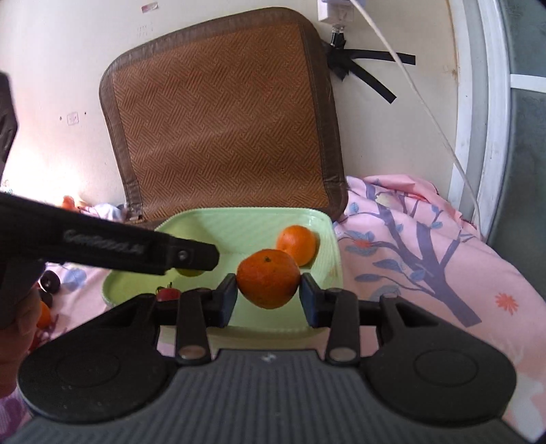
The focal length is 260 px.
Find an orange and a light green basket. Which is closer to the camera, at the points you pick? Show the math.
Orange: pixel (268, 276), depth ≈ 12.5 cm
Light green basket: pixel (239, 232), depth ≈ 28.0 cm
Compare the depths: 12.5 < 28.0
Closer: orange
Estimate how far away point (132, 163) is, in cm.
39.7
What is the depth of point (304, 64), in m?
0.320
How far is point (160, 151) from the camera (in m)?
0.383
